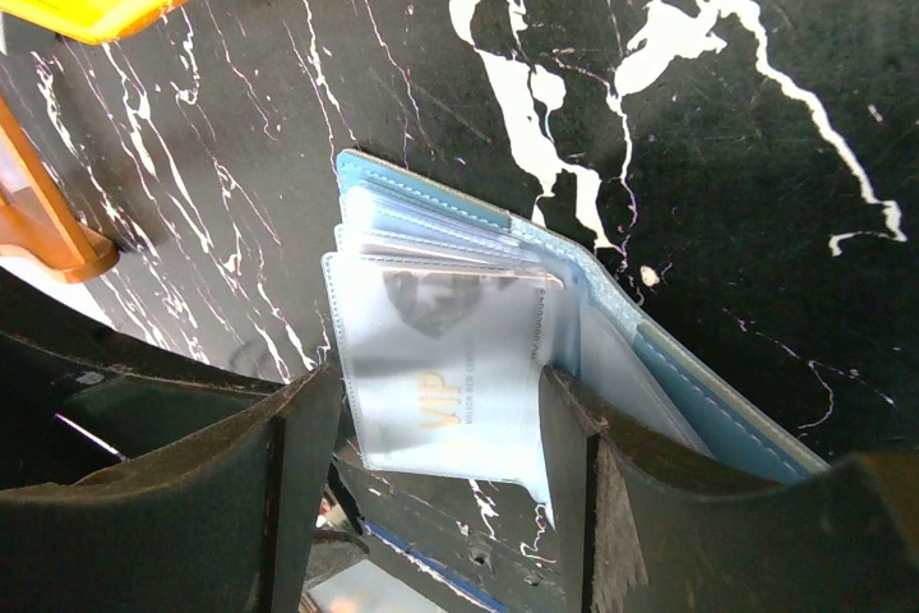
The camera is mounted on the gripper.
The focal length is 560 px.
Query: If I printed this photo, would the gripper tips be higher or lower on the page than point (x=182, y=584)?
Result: The gripper tips are higher in the photo.
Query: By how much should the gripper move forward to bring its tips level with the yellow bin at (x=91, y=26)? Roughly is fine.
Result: Roughly 6 cm ahead of the tips.
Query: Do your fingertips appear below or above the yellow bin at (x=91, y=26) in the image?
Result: The fingertips appear below the yellow bin at (x=91, y=26) in the image.
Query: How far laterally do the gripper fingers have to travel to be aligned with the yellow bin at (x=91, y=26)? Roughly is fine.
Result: Should be 9 cm to the left.
